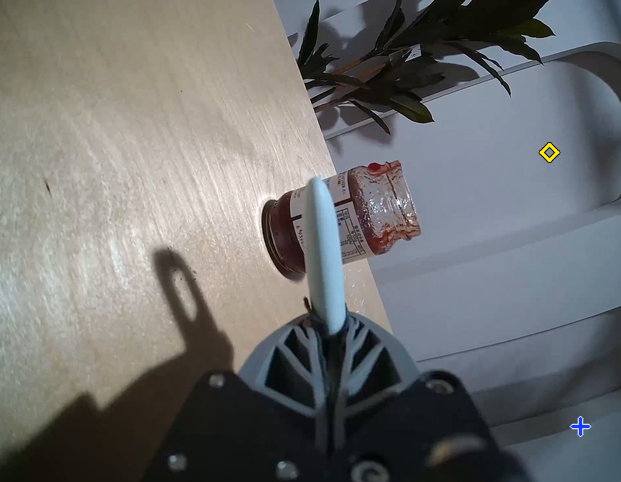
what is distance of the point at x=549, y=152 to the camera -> Around 1.42 m.
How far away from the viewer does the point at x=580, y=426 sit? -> Around 1.57 m.
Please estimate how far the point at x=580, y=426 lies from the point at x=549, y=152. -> Around 1.67 m.
